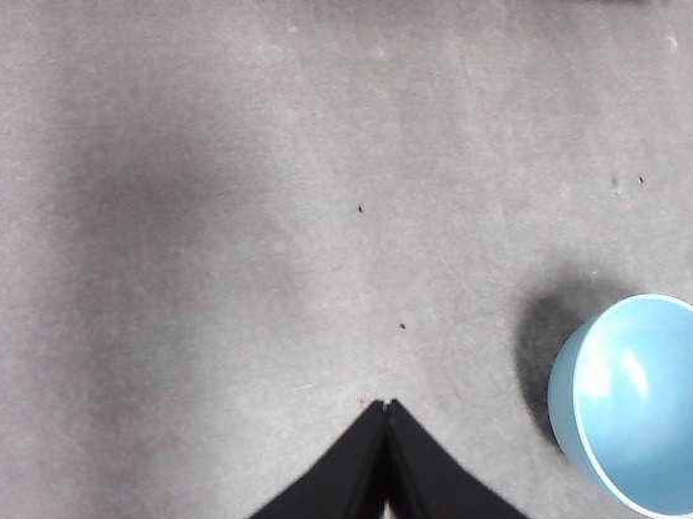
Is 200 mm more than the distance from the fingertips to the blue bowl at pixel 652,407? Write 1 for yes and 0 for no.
0
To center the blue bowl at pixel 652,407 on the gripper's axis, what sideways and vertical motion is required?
right: 168 mm, down: 118 mm
